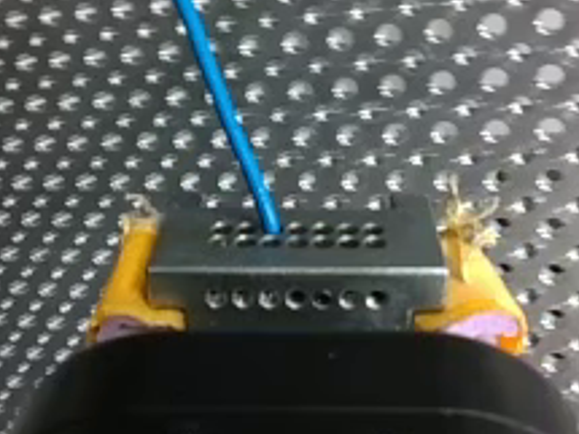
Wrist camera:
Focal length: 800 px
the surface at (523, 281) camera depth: 33 cm
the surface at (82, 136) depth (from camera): 39 cm
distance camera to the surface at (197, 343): 9 cm
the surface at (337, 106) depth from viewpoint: 33 cm
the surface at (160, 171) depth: 38 cm
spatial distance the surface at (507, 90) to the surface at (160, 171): 16 cm
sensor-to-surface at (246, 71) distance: 34 cm
